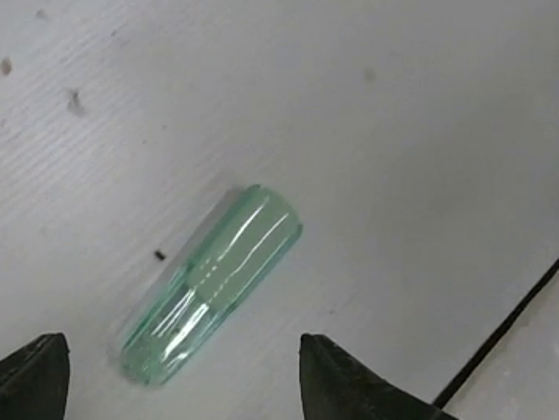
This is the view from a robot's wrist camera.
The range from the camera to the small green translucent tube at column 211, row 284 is 22.0 centimetres.
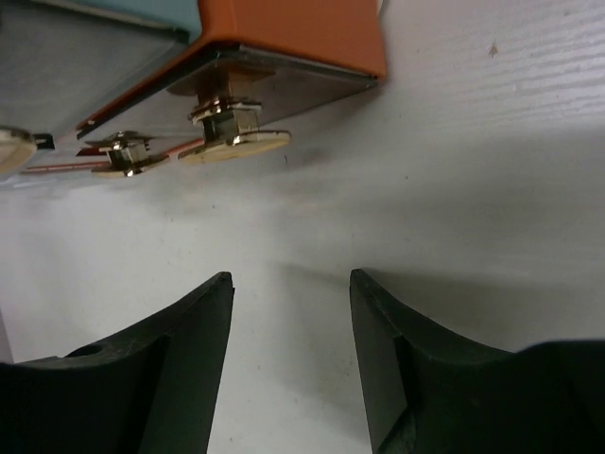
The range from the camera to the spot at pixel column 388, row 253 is 14.1 centimetres.
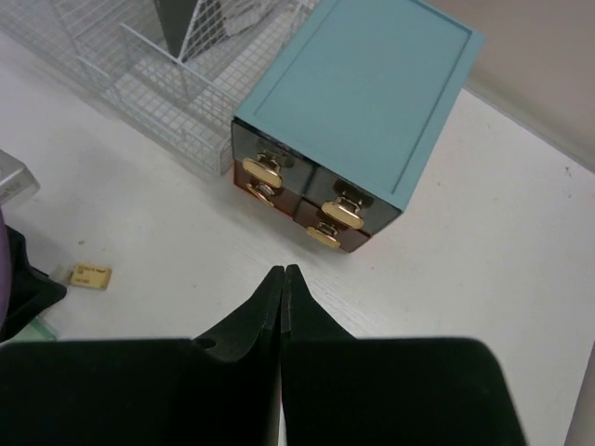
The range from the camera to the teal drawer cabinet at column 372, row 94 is 33.3 centimetres.
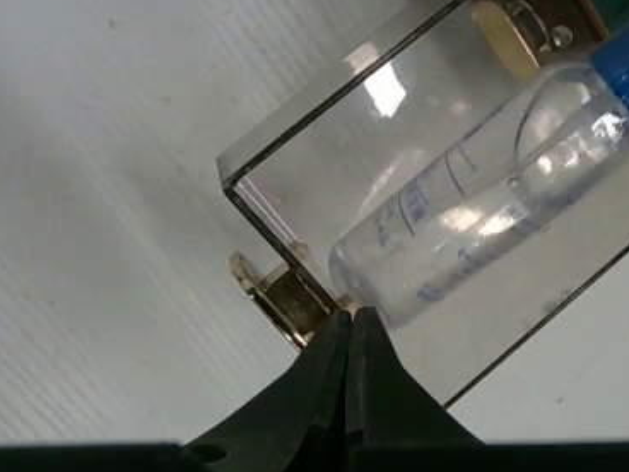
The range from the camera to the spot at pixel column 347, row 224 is 29.5 centimetres.
